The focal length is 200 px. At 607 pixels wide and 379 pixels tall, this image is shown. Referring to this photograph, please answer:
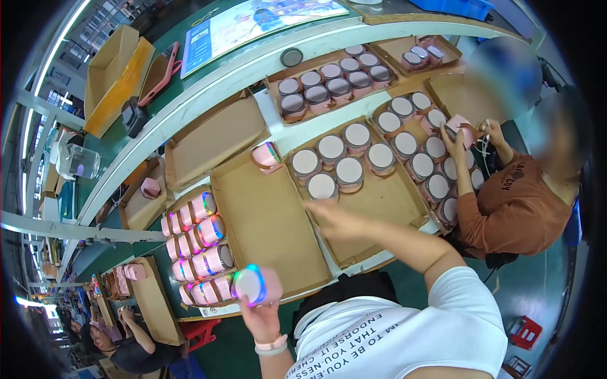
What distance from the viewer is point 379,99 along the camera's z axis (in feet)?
2.183

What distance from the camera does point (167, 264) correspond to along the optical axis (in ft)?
2.534

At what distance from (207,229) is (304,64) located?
77.4cm

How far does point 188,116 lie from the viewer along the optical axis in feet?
0.877

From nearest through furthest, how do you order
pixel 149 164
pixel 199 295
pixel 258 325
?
pixel 258 325, pixel 199 295, pixel 149 164

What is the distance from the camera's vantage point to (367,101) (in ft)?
2.198

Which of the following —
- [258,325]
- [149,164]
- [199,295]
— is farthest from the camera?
[149,164]

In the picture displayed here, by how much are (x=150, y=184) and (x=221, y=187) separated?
0.411m

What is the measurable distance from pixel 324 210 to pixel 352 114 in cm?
45.6

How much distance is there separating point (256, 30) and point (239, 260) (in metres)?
0.657

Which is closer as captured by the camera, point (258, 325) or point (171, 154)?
point (258, 325)

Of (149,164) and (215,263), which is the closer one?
(215,263)

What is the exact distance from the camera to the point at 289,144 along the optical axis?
711 mm

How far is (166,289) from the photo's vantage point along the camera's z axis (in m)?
0.730

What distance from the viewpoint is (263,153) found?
631mm

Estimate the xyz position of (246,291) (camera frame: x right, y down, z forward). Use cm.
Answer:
(-11.2, 21.0, 38.2)

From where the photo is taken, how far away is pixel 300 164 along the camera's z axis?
2.007ft

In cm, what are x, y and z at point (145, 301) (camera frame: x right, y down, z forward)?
(-79.7, 55.6, 67.6)

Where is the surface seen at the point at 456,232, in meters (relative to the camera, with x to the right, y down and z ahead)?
(0.617, 0.140, 0.553)

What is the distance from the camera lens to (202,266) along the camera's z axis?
596mm

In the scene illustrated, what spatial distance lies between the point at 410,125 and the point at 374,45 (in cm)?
45.3

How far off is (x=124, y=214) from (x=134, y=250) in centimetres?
24.9
